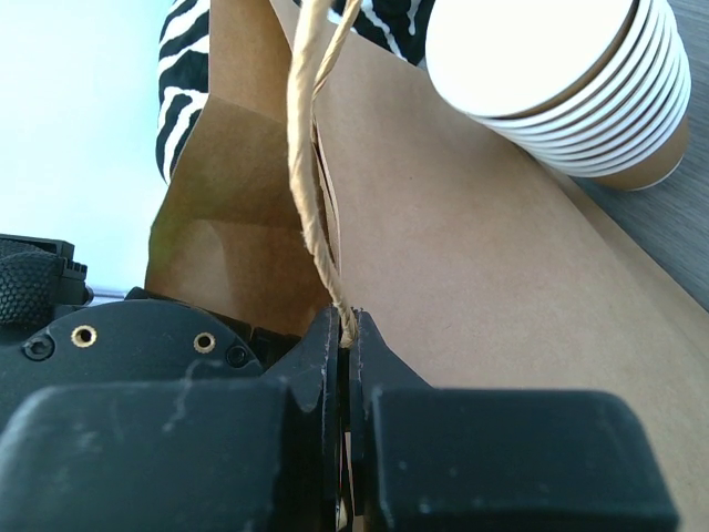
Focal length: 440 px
Depth-wise, of the spot at (573, 31) and the spot at (636, 210), the nearer is the spot at (573, 31).
Depth-wise, of the spot at (515, 67) and the spot at (533, 146), the nearer is the spot at (515, 67).
Depth-wise, of the spot at (167, 139) and the spot at (13, 186), the nearer is the spot at (167, 139).
Straight-line distance, the spot at (573, 31) to the spot at (515, 67): 2.2 centimetres.
By my estimate, the spot at (183, 453) is 3.1 centimetres from the camera.
A straight line from the spot at (636, 210) to the spot at (183, 453) would be 36.7 centimetres long.
Going straight from the spot at (13, 186) to the spot at (533, 146) covers 77.3 centimetres.
